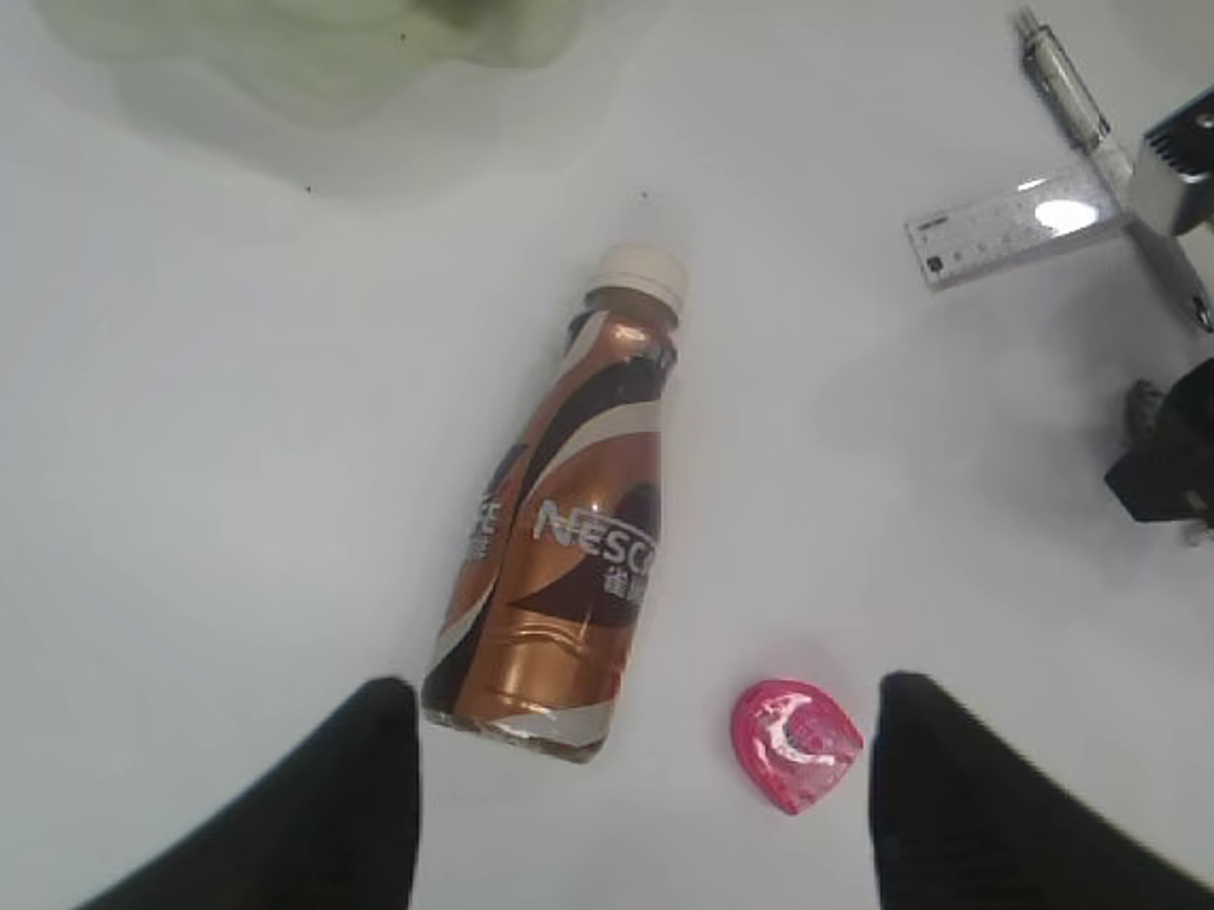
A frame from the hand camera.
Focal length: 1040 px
[request] Quick one: is the coffee bottle under 3.3 inches wide? (Y/N)
[reply] Y.
[request] Could you estimate how far the coffee bottle is from the camera, in inches? A rough figure will do. Leave out the unit.
[reply] 12
[request] What's the physical length of the coffee bottle, in inches? A rough figure will do. Leave out the unit.
[reply] 6
